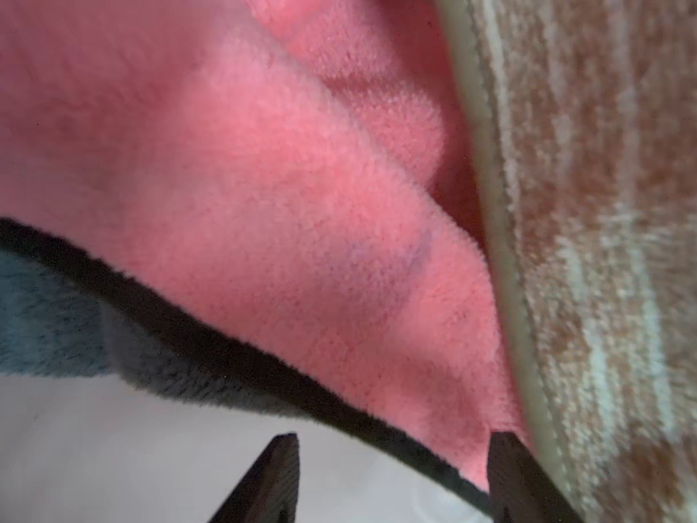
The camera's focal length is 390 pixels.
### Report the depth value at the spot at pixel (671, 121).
~6.2 centimeters.

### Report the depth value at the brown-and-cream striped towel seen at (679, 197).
~6.4 centimeters.

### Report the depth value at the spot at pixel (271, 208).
~8.2 centimeters.

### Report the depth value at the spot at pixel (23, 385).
~13.1 centimeters.

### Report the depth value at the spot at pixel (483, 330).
~9.3 centimeters.

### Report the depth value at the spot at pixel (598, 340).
~8.0 centimeters.

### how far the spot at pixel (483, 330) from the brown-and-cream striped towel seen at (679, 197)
~4.8 centimeters.

